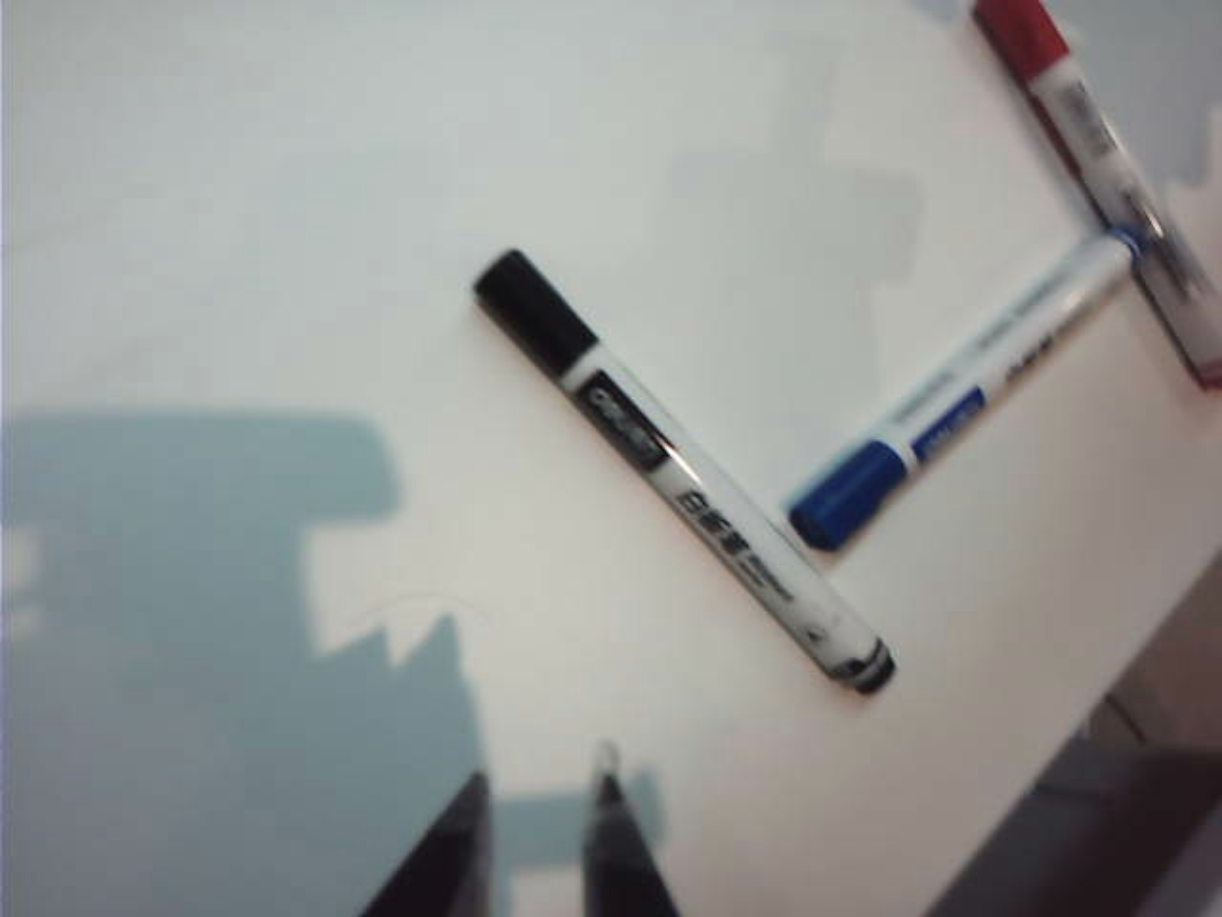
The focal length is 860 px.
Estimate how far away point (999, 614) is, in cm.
24.6
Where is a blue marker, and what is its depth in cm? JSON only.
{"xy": [999, 354], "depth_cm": 24.3}
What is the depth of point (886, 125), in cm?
25.8
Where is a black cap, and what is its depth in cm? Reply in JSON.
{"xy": [516, 295], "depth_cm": 20.8}
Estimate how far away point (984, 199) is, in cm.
26.5
